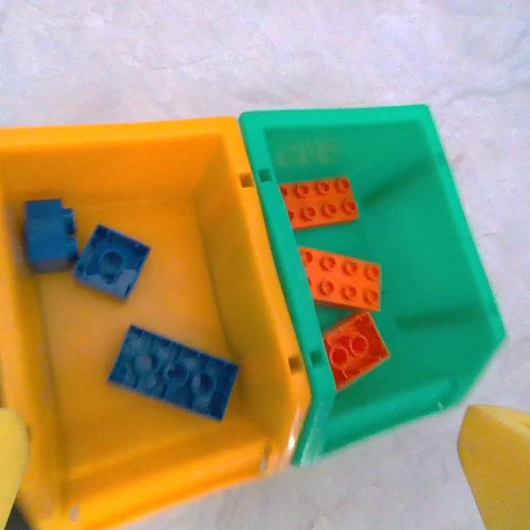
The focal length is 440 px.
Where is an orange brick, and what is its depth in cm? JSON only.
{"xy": [322, 201], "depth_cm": 29.5}
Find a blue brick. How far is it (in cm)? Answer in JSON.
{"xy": [158, 367], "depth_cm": 22.8}
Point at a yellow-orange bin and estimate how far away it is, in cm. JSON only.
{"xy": [116, 455], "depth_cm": 23.0}
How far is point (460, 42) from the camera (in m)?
0.389
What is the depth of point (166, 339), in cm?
22.9
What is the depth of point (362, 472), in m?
0.274
